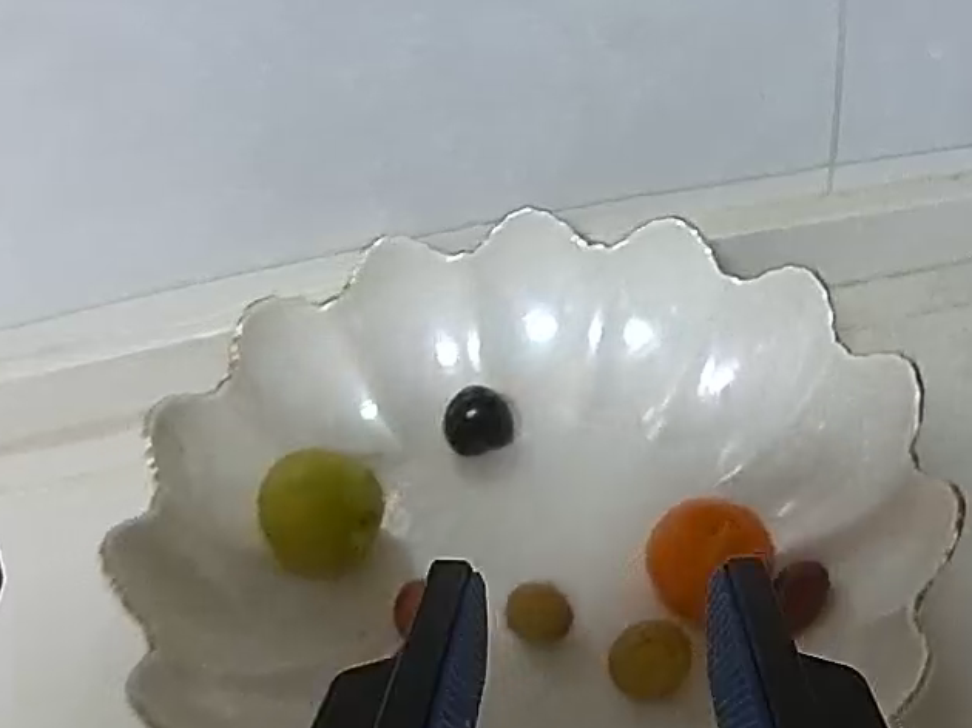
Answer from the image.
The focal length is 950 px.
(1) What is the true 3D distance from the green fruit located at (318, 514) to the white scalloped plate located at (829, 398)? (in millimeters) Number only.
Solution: 192
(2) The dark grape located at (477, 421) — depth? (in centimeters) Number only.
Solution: 38.2
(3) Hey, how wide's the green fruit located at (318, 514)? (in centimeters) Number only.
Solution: 4.7
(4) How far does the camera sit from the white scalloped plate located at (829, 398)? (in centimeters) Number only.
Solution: 34.8
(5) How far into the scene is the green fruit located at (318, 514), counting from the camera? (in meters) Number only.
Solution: 0.327
